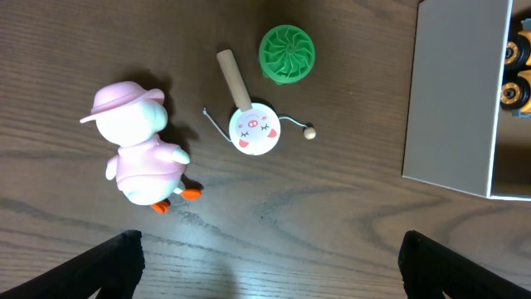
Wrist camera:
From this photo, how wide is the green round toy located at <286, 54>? About 51 millimeters.
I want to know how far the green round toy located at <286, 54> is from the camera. About 239 millimeters.
